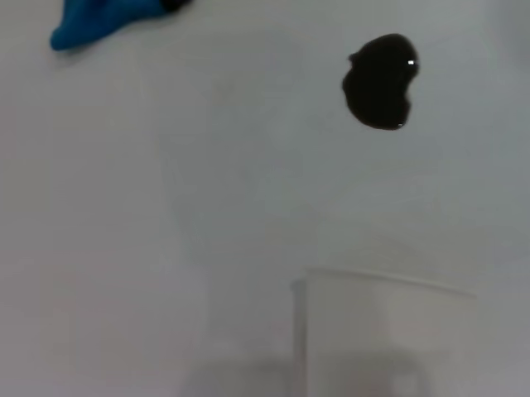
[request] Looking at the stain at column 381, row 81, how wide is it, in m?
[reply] 0.035
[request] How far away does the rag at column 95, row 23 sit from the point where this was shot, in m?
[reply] 0.347
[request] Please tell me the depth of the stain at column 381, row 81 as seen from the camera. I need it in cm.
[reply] 28.3
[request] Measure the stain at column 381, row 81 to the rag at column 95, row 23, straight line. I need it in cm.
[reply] 19.8
